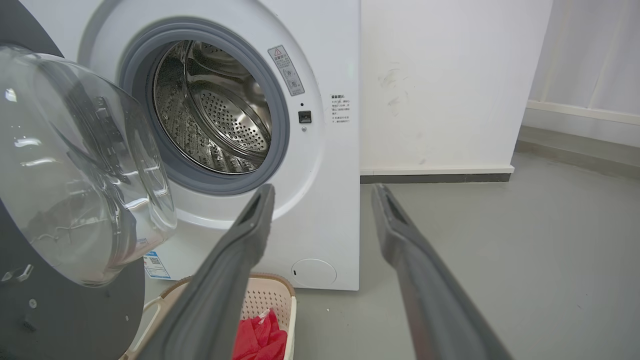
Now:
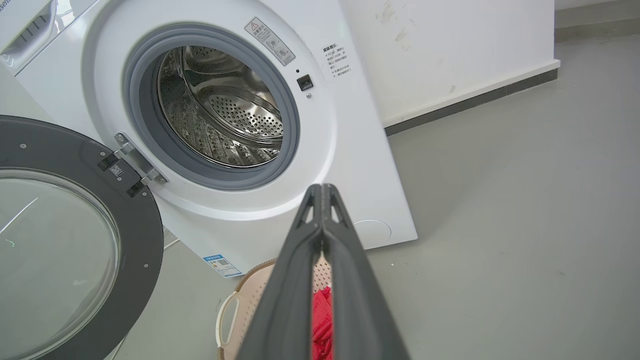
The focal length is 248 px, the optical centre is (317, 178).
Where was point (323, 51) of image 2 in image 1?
[331, 97]
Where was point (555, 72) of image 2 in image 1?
[508, 175]
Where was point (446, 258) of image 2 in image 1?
[379, 316]
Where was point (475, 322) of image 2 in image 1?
out of view
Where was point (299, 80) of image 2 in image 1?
[300, 112]
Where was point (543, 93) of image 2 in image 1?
[494, 191]
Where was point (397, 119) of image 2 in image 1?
[369, 172]
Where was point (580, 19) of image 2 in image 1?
[538, 139]
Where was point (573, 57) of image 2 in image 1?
[524, 168]
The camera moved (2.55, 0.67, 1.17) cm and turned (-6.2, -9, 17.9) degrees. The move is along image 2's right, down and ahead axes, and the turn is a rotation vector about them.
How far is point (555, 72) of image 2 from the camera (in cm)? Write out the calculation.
Same point in image 1: (508, 175)
Lens distortion: too large to triangulate
Depth: about 88.4 cm
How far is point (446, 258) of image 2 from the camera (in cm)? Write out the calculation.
Same point in image 1: (379, 316)
Lens distortion: small
Corrected for the turn = (379, 316) rotated by (6.2, 9, -17.9) degrees = (455, 259)
Disparity in x = 455 - 446 = 9 px, too small to triangulate
Depth: about 58.9 cm
